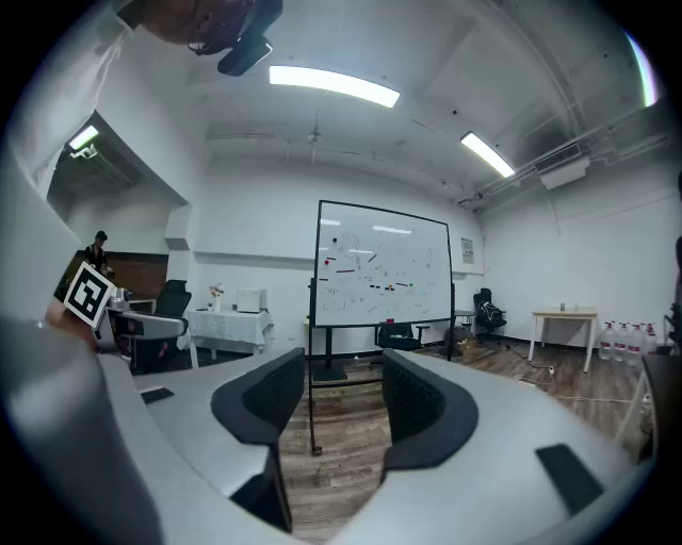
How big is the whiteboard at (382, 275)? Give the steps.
Physical size ≈ 92.3 cm
Edge pixels: (381, 323), (384, 210)
Apparent size = sqrt((384 - 381)^2 + (323 - 210)^2) = 113 px
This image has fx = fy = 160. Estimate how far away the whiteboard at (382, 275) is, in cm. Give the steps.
Depth = focal length * physical size / apparent size = 160 * 92.3 / 113 = 130.7 cm
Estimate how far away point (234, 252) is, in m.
2.098
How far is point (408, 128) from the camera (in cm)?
185.9
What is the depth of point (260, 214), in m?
2.231
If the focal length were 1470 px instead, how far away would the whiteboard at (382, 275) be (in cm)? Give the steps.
Depth = focal length * physical size / apparent size = 1470 * 92.3 / 113 = 1200.7 cm
